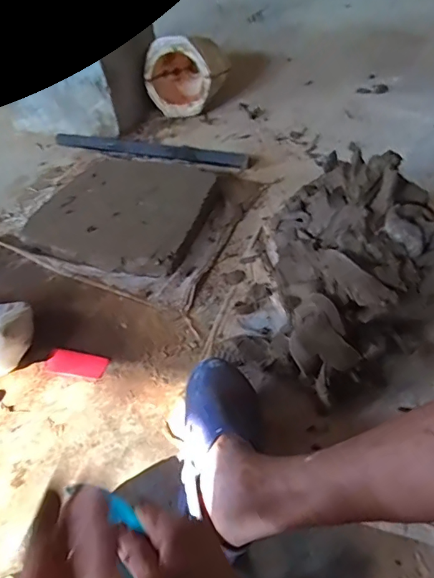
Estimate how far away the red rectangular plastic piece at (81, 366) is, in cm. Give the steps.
Endpoints: (47, 359), (105, 370)
Real span ~ 10.0 cm
Apparent span = sqrt((105 - 47)**2 + (370 - 359)**2) = 59 px
Focal length ~ 460 px
Depth = focal length * real span / apparent span = 460 * 10.0 / 59 = 78.0 cm
